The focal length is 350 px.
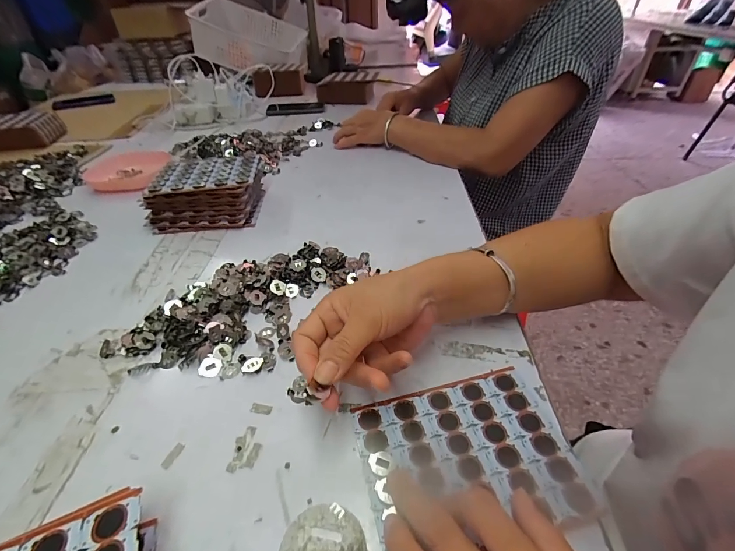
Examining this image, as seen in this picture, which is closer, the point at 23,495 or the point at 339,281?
the point at 23,495

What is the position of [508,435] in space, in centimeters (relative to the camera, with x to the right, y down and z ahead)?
(10.8, 12.2, 26.7)

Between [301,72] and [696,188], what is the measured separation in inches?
44.72

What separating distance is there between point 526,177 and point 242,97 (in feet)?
2.806

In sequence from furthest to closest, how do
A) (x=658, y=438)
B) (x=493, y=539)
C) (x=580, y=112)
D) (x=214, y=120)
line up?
1. (x=214, y=120)
2. (x=580, y=112)
3. (x=658, y=438)
4. (x=493, y=539)

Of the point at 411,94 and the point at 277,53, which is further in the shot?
the point at 277,53

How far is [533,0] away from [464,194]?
46.0 centimetres

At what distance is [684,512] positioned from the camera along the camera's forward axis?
0.672 feet

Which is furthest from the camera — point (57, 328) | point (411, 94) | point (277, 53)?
point (277, 53)

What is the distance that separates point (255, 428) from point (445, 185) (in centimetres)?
48.8

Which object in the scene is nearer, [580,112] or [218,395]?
[218,395]

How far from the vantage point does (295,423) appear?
0.286m

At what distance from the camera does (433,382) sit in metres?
0.308

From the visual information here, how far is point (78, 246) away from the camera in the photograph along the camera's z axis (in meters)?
0.500

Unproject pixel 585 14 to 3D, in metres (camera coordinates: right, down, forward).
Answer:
(0.348, -0.417, 0.559)

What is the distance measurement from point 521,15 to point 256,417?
34.09 inches

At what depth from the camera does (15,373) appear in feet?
1.105

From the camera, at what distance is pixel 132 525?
0.637 feet

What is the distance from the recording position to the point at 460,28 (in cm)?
67.0

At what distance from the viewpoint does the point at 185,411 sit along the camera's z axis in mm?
300

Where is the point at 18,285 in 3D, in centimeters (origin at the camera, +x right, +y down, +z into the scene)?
(-43.3, 1.2, 43.5)

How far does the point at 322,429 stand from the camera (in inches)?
11.06

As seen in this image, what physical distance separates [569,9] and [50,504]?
89.4cm
